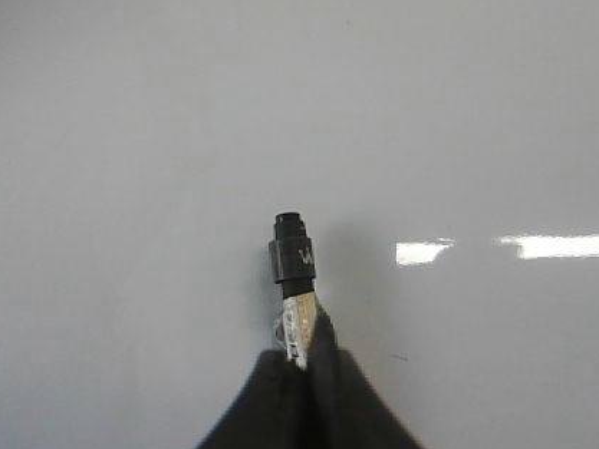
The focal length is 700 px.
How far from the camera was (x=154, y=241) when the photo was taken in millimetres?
377

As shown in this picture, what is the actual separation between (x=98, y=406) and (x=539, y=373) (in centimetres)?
22.6

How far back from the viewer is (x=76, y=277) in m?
0.38

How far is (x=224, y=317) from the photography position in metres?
0.37

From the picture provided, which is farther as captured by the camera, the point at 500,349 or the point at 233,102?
the point at 233,102

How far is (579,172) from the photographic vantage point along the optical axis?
36.3 cm

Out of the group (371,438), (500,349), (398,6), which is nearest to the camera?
(371,438)

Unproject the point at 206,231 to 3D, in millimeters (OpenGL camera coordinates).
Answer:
(-50, -4, -376)

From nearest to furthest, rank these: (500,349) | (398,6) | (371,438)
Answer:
(371,438) < (500,349) < (398,6)

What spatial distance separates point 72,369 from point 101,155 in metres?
0.12

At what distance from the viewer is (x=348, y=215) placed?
0.37 meters

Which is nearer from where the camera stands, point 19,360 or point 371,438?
point 371,438

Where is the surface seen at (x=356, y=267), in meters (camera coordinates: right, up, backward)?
(0.030, -0.023, -0.366)

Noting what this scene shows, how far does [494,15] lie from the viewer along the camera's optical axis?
379 millimetres

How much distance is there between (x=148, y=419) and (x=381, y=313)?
13.3 centimetres

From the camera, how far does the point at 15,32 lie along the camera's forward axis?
0.40 meters

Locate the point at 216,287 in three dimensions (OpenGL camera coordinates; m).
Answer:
(-0.044, -0.033, -0.371)

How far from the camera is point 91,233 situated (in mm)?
380

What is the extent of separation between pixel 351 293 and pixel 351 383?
0.26 m

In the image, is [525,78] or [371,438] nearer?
[371,438]

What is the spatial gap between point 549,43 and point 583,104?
0.04 metres

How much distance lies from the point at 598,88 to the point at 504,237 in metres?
0.09

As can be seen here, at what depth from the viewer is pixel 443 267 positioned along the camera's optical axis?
363mm
